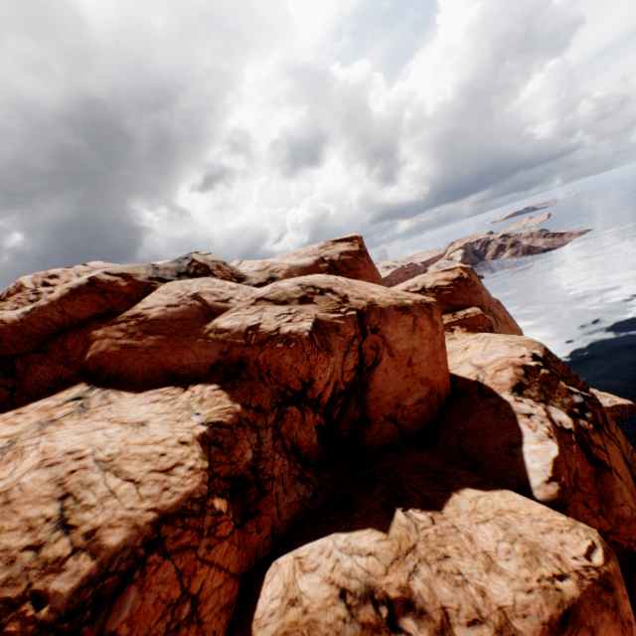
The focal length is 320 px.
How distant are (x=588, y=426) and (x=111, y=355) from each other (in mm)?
27676

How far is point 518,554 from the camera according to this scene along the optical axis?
11859mm

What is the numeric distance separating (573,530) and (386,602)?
8984 mm

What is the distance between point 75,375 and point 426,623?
60.1 feet

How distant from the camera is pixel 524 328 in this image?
208 ft

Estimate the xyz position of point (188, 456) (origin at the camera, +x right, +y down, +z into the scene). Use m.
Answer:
(-4.69, 5.02, 11.51)

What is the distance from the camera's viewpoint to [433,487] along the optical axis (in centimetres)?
1468

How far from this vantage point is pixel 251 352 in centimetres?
1681

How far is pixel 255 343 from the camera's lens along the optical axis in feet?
55.8

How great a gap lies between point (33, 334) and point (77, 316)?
7.09 ft

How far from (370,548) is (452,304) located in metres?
33.6

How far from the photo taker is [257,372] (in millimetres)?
16797

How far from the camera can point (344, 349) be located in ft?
60.7

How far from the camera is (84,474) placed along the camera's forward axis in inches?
373

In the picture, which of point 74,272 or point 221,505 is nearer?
point 221,505

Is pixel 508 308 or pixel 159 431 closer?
pixel 159 431

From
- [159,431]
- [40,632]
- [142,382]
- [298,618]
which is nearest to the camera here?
[40,632]

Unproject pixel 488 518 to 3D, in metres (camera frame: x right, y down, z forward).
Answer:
(7.06, 8.29, 13.16)

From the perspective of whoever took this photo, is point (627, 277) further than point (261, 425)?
Yes

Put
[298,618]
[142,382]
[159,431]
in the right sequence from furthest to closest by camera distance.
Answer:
1. [142,382]
2. [159,431]
3. [298,618]

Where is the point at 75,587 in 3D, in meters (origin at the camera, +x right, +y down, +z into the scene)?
(-5.62, 6.24, 7.36)

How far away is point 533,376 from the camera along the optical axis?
21719mm

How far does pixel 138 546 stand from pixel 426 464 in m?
13.0
